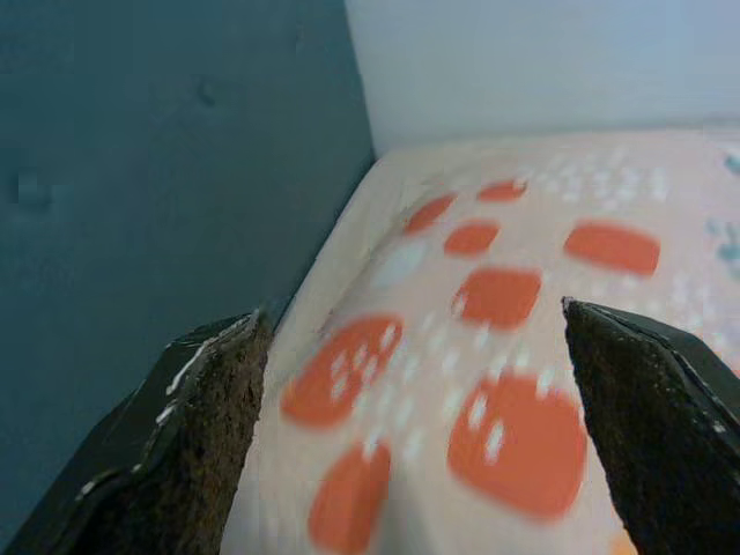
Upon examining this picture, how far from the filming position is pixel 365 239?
0.704 metres

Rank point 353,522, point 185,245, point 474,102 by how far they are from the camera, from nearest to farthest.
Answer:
point 353,522 → point 185,245 → point 474,102

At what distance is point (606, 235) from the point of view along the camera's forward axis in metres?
0.331

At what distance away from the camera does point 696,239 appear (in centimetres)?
33.0

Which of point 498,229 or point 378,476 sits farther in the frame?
point 498,229

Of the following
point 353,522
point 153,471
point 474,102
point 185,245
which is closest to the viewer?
point 153,471

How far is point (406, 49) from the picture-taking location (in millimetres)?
826

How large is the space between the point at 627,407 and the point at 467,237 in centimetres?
29.3

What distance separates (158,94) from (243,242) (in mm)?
176

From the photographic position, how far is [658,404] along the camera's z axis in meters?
0.072

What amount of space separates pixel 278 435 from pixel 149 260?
0.203m

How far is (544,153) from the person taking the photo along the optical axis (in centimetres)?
45.8

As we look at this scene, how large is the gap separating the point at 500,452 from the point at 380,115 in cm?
78.0

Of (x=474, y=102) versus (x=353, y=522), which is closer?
(x=353, y=522)

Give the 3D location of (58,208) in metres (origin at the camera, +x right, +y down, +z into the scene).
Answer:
(-0.214, -0.047, 0.319)

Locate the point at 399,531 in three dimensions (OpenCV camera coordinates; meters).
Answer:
(0.014, 0.123, 0.227)

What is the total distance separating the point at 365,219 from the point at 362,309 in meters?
0.416

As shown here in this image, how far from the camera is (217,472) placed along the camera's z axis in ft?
0.251

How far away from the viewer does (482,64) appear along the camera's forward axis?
81.3 centimetres

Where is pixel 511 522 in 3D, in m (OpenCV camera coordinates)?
(0.063, 0.110, 0.211)

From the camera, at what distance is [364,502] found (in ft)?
0.787

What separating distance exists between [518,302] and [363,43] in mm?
702

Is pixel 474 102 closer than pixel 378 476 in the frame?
No
